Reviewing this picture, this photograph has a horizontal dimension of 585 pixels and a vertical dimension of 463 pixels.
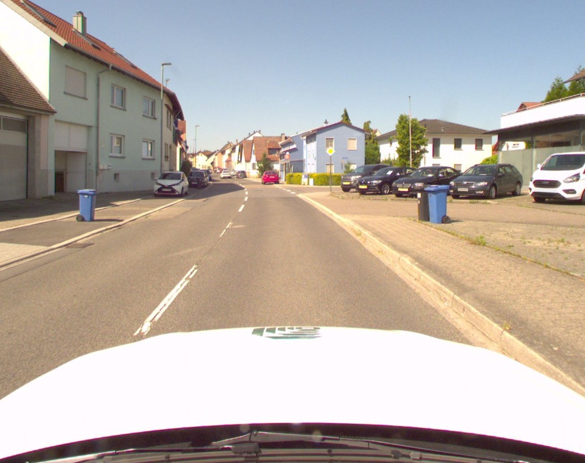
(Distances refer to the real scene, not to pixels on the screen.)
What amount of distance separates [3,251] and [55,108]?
43.0 ft

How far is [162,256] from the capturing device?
7.68m

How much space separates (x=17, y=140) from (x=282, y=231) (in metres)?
13.4

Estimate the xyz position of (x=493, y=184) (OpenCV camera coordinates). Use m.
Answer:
(8.26, -1.97, 17.53)

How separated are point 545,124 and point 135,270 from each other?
73.7 ft

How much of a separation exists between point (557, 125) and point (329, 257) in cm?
1915

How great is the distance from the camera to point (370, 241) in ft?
28.5

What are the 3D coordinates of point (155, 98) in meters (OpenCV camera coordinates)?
(-9.89, -9.31, 28.67)

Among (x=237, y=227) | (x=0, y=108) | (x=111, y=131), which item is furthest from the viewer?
(x=111, y=131)

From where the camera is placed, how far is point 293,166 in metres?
55.1

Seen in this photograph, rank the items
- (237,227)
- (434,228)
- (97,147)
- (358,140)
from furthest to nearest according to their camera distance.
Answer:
(358,140) > (97,147) > (237,227) > (434,228)

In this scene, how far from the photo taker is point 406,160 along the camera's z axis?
31.6 metres

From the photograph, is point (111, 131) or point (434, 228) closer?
point (434, 228)

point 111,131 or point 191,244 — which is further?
point 111,131

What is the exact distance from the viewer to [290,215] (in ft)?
45.1

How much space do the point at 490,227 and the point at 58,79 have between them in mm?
18845

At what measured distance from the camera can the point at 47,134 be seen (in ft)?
59.2

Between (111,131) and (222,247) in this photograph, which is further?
(111,131)

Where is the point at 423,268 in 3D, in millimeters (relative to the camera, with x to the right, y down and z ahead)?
(1752, 467, 5873)

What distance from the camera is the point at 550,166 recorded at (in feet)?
53.9

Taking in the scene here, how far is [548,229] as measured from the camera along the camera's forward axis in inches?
365

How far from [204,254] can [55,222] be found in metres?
6.69

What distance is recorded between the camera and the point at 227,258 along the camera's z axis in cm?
734
